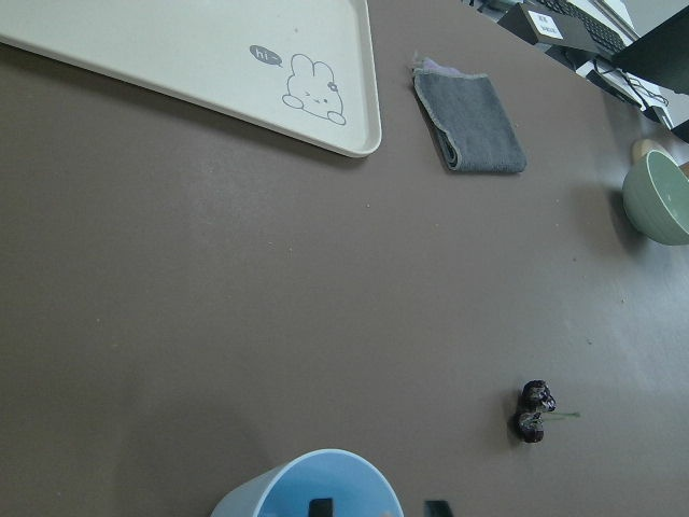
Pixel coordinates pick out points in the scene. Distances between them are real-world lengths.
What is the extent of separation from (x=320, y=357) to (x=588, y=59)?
952mm

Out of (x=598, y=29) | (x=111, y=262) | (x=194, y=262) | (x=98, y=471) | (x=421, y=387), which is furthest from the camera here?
(x=598, y=29)

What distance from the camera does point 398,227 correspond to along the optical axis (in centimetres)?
41.6

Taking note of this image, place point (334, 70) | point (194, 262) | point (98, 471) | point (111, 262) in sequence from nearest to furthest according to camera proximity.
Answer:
point (98, 471) < point (111, 262) < point (194, 262) < point (334, 70)

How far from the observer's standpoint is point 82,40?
0.319 metres

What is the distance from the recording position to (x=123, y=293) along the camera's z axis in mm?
275

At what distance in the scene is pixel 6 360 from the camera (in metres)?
0.235

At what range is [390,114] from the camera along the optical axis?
469mm

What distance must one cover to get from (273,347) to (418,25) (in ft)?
1.389

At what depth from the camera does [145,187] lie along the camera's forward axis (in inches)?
12.06

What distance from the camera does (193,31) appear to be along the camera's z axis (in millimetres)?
374

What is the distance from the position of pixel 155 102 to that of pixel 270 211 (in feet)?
0.341

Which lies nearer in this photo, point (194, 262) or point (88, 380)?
point (88, 380)

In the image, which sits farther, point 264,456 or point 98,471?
point 264,456

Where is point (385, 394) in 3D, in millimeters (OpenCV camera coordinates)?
(28, 92, 345)

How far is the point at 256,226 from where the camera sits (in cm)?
34.0

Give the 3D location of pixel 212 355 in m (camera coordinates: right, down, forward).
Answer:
(-0.076, 0.055, 0.289)

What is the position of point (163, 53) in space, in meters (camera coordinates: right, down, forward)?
(-0.127, -0.146, 0.350)

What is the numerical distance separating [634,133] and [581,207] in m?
0.306

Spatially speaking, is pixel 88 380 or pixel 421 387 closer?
pixel 88 380

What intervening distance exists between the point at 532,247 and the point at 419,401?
0.238 metres

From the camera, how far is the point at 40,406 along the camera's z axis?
0.770 feet

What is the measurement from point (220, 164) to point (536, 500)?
34.3 cm
